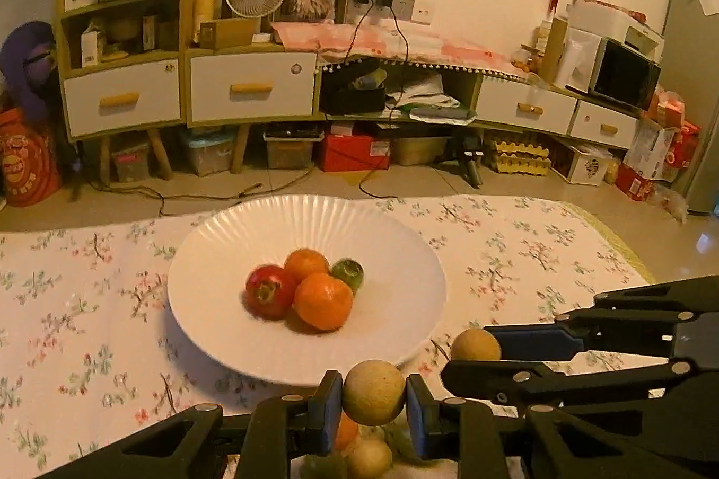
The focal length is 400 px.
A gripper starting at the camera moves straight at a fixed speed. Which of the red tomato seen at (271, 289) or the tan round fruit seen at (374, 387) takes more time to reach?
the red tomato
Moving straight at a fixed speed, which of the tan round fruit seen at (374, 387) or the orange tomato seen at (324, 298) would take the camera fewer seconds to touch?
the tan round fruit
Suppose the image is a map with north at the top. Is the orange tomato seen at (324, 298) north of the tan round fruit seen at (374, 387)?
yes
